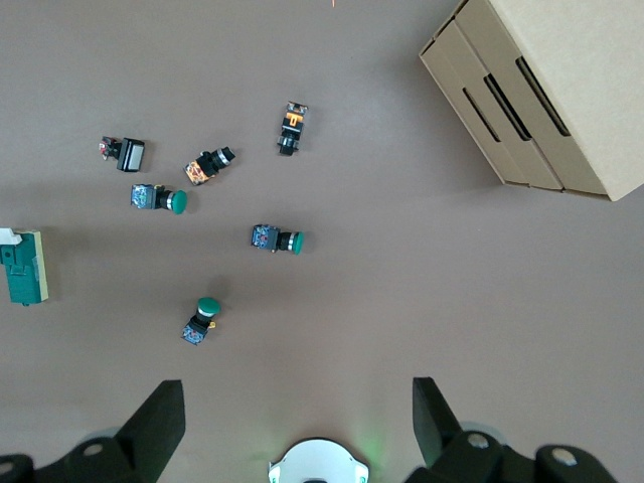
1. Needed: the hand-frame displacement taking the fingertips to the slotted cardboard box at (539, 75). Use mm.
209 millimetres right, 189 millimetres up, 209 millimetres forward
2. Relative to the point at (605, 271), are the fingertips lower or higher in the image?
lower
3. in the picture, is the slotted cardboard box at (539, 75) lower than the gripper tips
no
